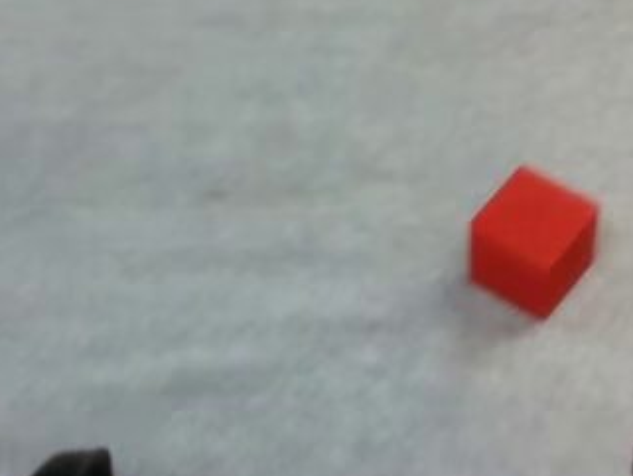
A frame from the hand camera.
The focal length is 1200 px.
| viewer distance to the red cube at (533, 239) | 490mm |
| additional distance point (10, 36) beyond point (381, 259) | 115mm |
| point (353, 149)/point (472, 447) farther from lens | Point (353, 149) |
| range to point (142, 360) | 517mm |
| measured depth of point (446, 425) | 484mm |
| estimated depth of point (48, 267) | 554mm |
